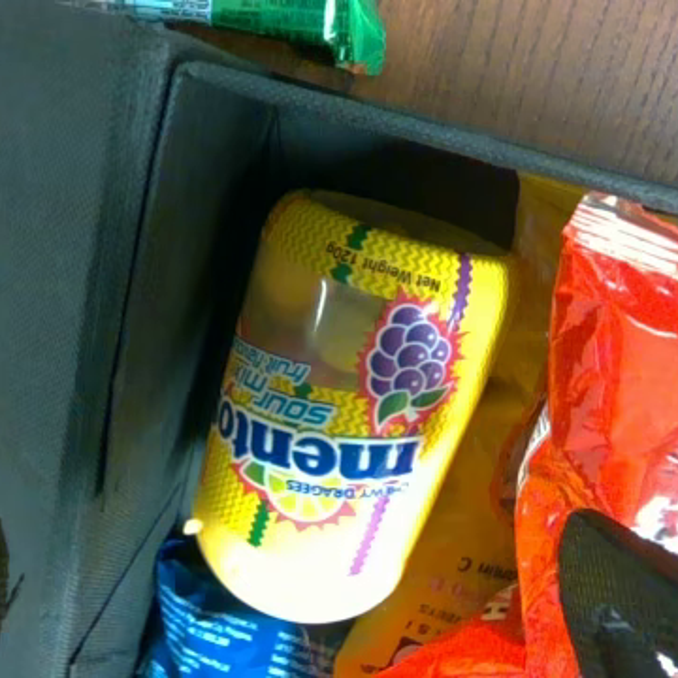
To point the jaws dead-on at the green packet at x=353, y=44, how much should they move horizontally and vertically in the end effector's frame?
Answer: It's 1.7 centimetres right and 7.4 centimetres up in the gripper's frame.
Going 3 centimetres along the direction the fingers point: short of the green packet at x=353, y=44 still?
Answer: yes
